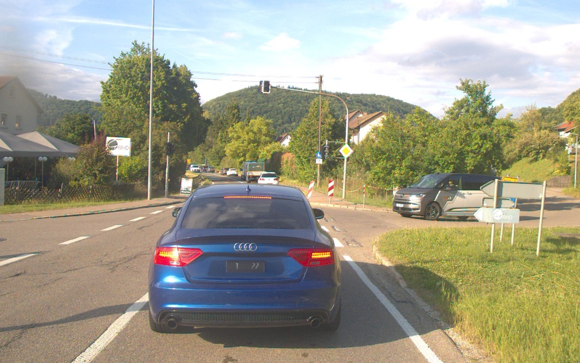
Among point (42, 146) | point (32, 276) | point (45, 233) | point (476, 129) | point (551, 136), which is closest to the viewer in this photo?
point (32, 276)

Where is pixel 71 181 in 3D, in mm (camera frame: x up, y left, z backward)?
(-19, 11767, -29774)

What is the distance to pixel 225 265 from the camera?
4.60 meters

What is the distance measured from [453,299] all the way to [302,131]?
47.5 meters

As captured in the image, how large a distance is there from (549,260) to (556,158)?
54541mm

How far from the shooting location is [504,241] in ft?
44.3

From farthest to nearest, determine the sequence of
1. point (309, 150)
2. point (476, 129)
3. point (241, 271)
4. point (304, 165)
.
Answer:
1. point (304, 165)
2. point (309, 150)
3. point (476, 129)
4. point (241, 271)

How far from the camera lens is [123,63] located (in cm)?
7093

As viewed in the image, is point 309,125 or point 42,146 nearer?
point 42,146

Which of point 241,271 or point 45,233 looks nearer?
point 241,271

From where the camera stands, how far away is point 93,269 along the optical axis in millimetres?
8991

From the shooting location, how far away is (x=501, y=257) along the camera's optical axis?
1093 centimetres

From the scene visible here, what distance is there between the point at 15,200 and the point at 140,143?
2336 centimetres

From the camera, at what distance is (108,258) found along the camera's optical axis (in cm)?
1005

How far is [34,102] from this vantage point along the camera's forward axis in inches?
2147

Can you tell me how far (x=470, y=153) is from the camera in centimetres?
2697

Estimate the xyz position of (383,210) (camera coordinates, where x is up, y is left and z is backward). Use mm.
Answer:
(-1264, -4300, -25150)

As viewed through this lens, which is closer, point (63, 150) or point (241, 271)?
point (241, 271)

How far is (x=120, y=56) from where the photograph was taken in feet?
251

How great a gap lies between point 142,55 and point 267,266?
76630 millimetres

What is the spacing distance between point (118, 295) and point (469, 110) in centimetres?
2520

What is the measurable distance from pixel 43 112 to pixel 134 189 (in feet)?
91.1

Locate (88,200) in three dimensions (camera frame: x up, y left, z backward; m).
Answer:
(-0.92, 10.03, -27.45)
